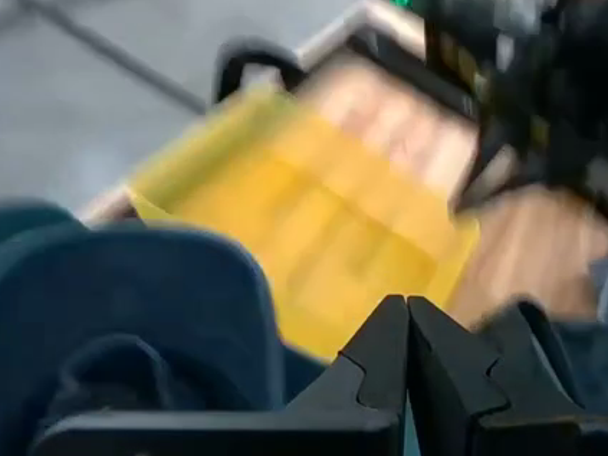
Please tell me the depth of the surface at (460,307) as seen from the camera. Give it in mm. -> 444
Please tell me the depth of the surface at (454,350) as seen from the camera. Give it in mm. -> 74
Please tell me the depth of the surface at (513,61) as seen from the camera. Give it in mm. -> 262
Please tell me the depth of the surface at (164,376) as seen from the camera. Give it in mm. -> 285
Please tell me the depth of the surface at (99,278) as seen from the camera. Give it in mm. -> 291
Please tell me the depth of the surface at (265,141) as seen from the camera. Give it in mm. -> 514
